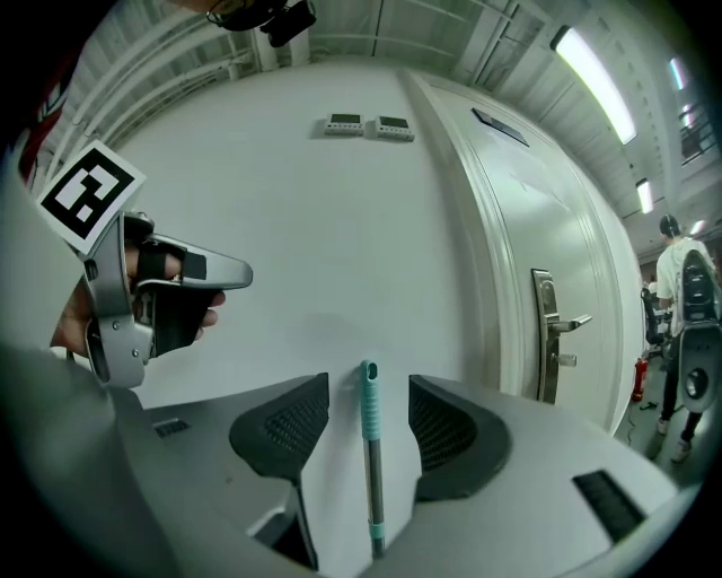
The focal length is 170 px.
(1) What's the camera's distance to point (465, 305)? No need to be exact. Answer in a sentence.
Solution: Seen from the camera, point (465, 305) lies at a depth of 0.24 metres.
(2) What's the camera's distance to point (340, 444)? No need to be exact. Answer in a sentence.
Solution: Seen from the camera, point (340, 444) lies at a depth of 0.18 metres.
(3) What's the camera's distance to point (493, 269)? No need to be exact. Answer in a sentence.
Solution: Seen from the camera, point (493, 269) lies at a depth of 0.23 metres.
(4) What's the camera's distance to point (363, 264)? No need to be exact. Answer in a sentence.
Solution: Seen from the camera, point (363, 264) lies at a depth of 0.24 metres.
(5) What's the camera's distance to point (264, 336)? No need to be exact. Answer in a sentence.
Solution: Seen from the camera, point (264, 336) lies at a depth of 0.20 metres.
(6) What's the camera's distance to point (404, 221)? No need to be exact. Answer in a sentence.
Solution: Seen from the camera, point (404, 221) lies at a depth of 0.26 metres.
